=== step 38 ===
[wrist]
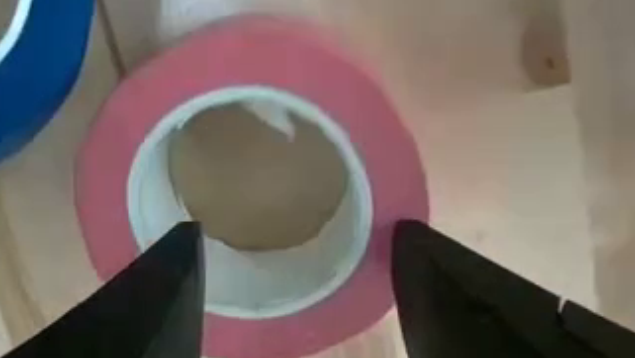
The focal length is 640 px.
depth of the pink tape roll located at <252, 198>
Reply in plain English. 5.4 in, roughly.
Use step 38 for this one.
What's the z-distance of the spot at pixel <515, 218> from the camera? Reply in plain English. 5.6 in.
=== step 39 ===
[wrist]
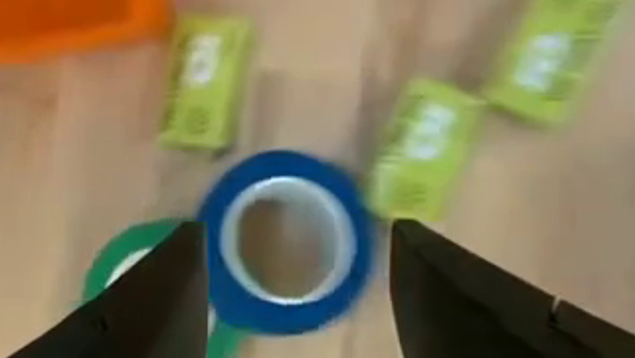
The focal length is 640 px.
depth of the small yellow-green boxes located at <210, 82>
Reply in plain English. Somewhere near 9.5 in.
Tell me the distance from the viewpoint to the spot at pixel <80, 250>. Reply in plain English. Estimated at 10.4 in.
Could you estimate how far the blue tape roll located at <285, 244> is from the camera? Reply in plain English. About 9.9 in.
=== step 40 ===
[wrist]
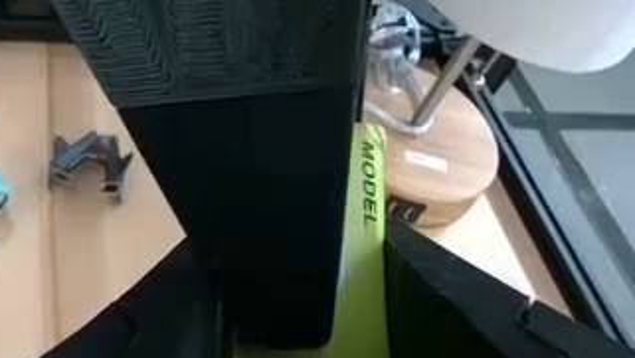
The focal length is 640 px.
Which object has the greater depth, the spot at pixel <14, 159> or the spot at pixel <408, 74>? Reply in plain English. the spot at pixel <408, 74>
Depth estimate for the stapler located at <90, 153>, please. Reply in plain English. It's roughly 16.2 in from the lens.
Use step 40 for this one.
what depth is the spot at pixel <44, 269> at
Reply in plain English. Around 14.5 in.
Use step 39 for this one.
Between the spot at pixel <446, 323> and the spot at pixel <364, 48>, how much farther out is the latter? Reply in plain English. The spot at pixel <364, 48> is 6.3 in farther back.
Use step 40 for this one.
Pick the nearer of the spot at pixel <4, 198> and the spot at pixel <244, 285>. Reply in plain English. Going with the spot at pixel <244, 285>.
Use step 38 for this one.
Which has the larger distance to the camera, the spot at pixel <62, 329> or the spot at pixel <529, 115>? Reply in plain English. Probably the spot at pixel <529, 115>.
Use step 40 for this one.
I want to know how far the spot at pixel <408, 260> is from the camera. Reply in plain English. Roughly 3.6 in.
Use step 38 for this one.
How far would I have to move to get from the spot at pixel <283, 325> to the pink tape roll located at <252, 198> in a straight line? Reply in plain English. Around 1.1 in.
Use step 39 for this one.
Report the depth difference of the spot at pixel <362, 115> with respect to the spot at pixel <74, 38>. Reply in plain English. The spot at pixel <362, 115> is farther by 1.5 in.
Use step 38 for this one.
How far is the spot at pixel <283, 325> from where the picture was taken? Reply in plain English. 4.8 in, roughly.
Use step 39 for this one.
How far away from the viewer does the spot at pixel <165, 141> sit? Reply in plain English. 9.7 in.
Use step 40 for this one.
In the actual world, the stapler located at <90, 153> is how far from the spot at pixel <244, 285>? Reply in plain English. Somewhere around 14.0 in.
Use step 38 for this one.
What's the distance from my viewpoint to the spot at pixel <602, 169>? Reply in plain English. 5.4 in.
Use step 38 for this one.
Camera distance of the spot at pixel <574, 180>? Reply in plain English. It's roughly 5.5 in from the lens.
